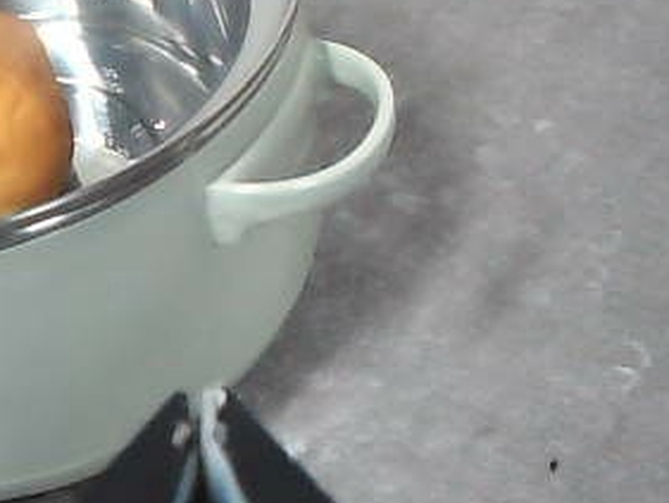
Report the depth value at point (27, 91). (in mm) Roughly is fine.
Roughly 343mm from the viewpoint.
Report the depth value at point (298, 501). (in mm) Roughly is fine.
Roughly 100mm from the viewpoint.
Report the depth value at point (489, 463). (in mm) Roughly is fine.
Roughly 372mm from the viewpoint.
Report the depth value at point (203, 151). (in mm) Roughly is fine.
Roughly 286mm from the viewpoint.
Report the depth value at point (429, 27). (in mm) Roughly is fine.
Roughly 527mm from the viewpoint.
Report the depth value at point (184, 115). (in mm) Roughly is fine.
Roughly 408mm from the viewpoint.
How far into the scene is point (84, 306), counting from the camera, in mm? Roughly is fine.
Roughly 286mm from the viewpoint.
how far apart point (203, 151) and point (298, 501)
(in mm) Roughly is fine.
About 195mm.
